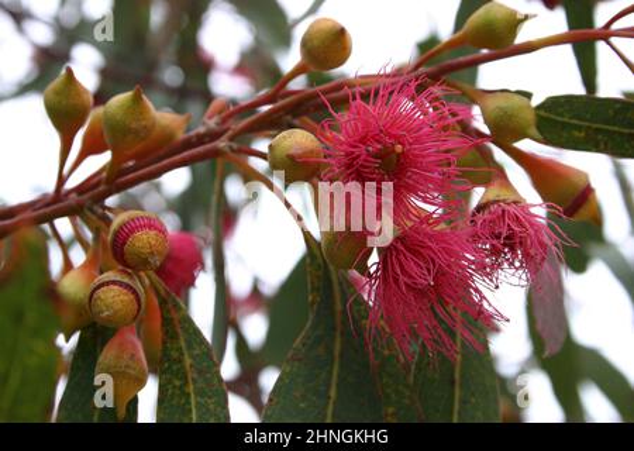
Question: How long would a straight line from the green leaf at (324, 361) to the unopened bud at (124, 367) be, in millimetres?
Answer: 56 millimeters.

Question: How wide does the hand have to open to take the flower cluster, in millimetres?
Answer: 54 millimeters.

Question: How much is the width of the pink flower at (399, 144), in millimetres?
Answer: 33 millimeters.

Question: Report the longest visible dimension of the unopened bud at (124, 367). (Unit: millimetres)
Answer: 20 millimeters.

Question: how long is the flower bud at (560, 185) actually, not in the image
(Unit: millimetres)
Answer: 28 millimeters.

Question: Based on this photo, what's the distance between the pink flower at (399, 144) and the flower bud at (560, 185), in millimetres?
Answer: 41 millimeters.

